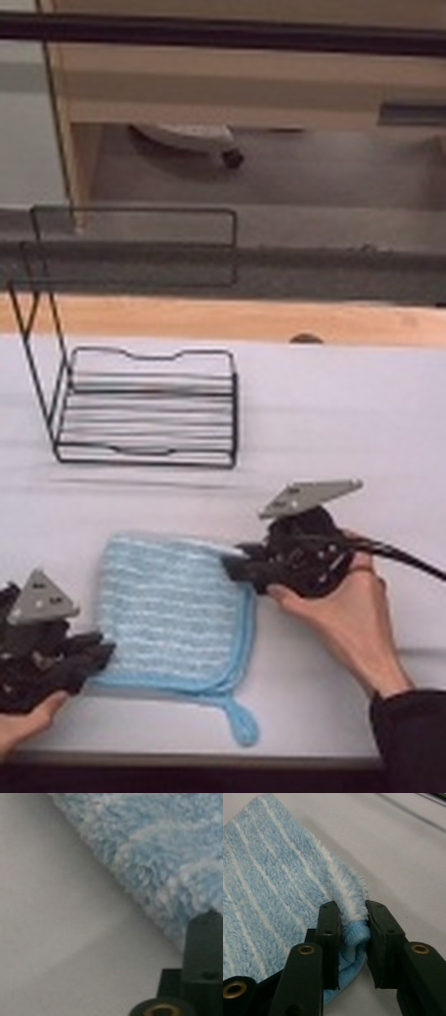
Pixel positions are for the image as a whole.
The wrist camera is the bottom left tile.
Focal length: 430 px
Input: Depth reading at the point at (186, 899)? In m, please. Return JSON.
Output: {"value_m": 0.095}
Input: Does the point at (59, 891) or the point at (85, 813) sit farther from the camera? Return JSON.
Output: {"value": "point at (59, 891)"}
Input: How far does the point at (89, 960) lie from the point of view of this shot? In m, please. Return JSON.
Output: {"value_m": 0.123}
Input: What's the depth to the point at (95, 940)? In m, please. Return JSON.
Output: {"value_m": 0.125}
